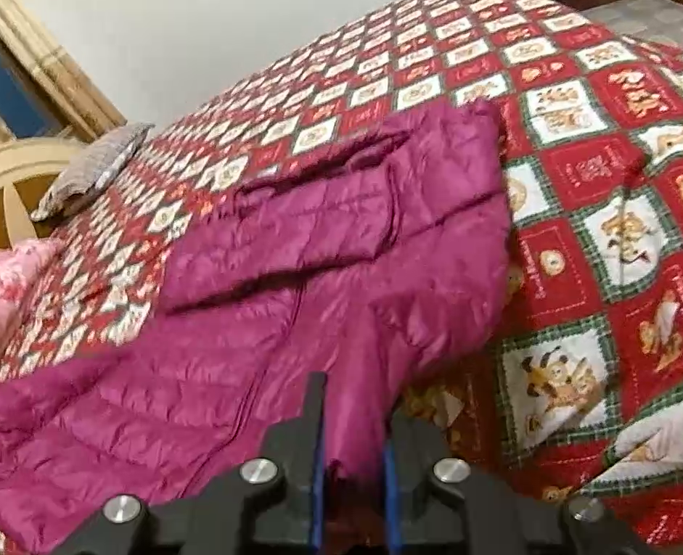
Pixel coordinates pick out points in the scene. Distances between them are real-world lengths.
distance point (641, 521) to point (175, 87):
281cm
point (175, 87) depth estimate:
239cm
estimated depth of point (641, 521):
18cm
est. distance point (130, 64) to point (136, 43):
14cm
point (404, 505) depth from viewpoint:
7cm
